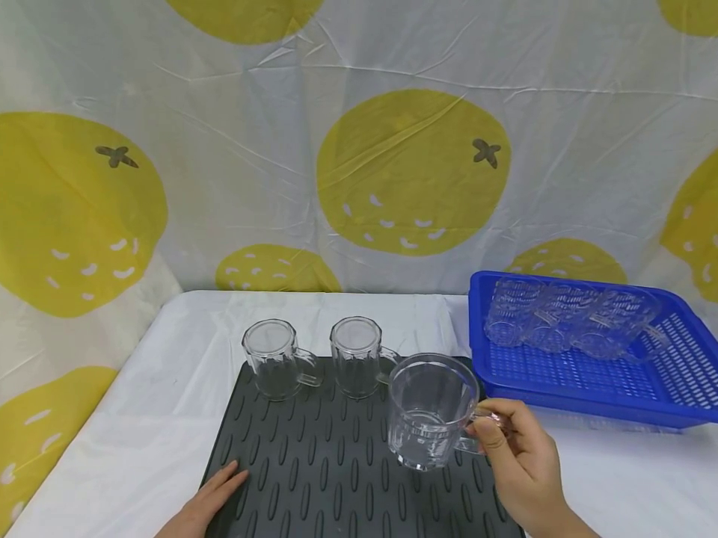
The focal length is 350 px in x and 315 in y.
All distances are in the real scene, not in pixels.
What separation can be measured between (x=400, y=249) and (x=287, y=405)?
0.364m

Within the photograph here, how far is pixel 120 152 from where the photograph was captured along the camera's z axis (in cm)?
57.5

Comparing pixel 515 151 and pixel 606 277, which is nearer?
pixel 515 151

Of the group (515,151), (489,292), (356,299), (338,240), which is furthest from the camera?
(356,299)

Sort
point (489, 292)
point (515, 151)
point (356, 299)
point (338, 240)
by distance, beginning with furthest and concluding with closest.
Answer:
point (356, 299)
point (338, 240)
point (489, 292)
point (515, 151)

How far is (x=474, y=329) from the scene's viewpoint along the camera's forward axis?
1.757 feet

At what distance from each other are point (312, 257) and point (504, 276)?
370 millimetres

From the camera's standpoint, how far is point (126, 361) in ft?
2.041

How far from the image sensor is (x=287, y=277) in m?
0.743

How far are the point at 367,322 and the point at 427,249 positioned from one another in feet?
0.782

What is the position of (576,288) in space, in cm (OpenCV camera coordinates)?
(36.7, 3.7, 58.4)

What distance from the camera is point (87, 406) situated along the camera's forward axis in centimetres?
53.6

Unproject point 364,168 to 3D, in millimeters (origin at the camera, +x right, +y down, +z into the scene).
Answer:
(9, -185, 577)

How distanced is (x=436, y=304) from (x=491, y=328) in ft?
0.404

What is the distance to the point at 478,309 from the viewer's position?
0.566m

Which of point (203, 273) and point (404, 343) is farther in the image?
point (203, 273)

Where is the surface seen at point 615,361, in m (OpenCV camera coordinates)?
(0.434, 0.174, 0.586)

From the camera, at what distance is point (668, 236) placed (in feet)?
2.042

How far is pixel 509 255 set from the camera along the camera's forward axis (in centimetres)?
69.4

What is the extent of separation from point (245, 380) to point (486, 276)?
0.455m

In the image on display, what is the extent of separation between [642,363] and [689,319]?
106 millimetres

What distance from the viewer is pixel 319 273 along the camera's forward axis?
746 mm
